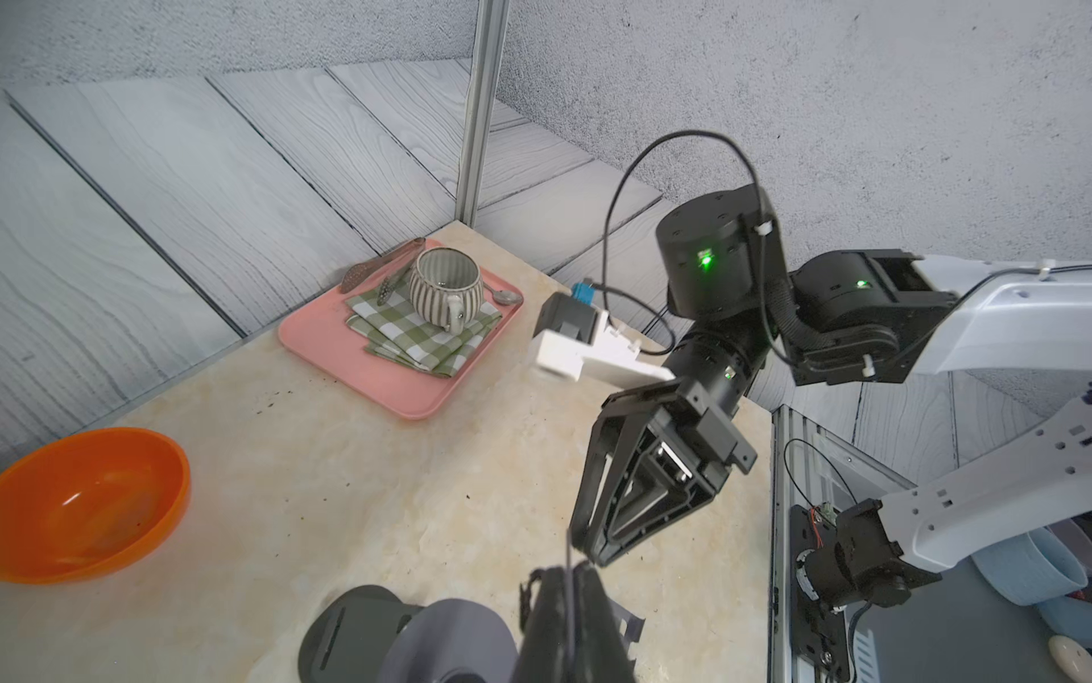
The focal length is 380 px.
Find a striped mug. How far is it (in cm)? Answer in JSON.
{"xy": [453, 309], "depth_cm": 49.9}
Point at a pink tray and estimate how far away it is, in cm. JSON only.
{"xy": [316, 335], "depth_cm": 48.1}
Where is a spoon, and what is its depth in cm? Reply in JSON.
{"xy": [506, 297], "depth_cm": 63.3}
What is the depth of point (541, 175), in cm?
68.2
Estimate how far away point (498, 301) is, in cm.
62.6
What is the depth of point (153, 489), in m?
0.327
